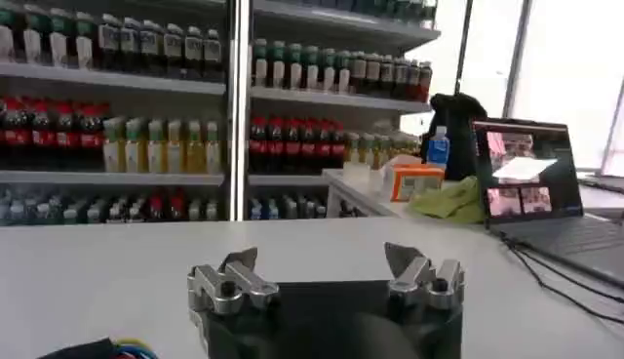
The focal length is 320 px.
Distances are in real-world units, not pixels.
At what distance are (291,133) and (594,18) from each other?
8.933ft

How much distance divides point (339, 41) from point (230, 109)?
0.810 meters

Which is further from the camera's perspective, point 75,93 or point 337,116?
point 337,116

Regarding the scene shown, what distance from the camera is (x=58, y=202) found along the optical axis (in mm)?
1230

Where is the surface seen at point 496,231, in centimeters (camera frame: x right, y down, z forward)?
(36.5, 9.3, 64.7)

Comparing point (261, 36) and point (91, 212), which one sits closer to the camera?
point (91, 212)

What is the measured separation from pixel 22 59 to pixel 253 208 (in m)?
0.959

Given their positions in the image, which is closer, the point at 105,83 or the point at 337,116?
the point at 105,83

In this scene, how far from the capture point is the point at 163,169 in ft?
4.126

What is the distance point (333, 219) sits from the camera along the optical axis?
2.177 feet

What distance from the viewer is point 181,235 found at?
52.0 centimetres

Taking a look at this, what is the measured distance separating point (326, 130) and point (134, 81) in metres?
0.772

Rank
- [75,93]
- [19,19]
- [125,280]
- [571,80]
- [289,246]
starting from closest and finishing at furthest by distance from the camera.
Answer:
[125,280], [289,246], [19,19], [75,93], [571,80]

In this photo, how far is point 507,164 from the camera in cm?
72.9

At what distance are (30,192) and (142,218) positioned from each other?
1.585 ft

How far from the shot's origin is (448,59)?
2090mm

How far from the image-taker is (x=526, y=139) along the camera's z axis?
0.769m

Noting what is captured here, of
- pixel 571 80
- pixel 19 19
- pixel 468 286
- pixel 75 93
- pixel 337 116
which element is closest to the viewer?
pixel 468 286

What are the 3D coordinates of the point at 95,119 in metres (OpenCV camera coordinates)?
(-0.811, -0.242, 1.173)

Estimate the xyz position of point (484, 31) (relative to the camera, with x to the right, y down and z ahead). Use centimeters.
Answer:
(117.7, -107.4, 223.7)

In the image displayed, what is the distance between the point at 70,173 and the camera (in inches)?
44.88

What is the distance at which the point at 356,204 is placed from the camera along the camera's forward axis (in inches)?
40.42

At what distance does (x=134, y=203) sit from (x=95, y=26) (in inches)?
26.45
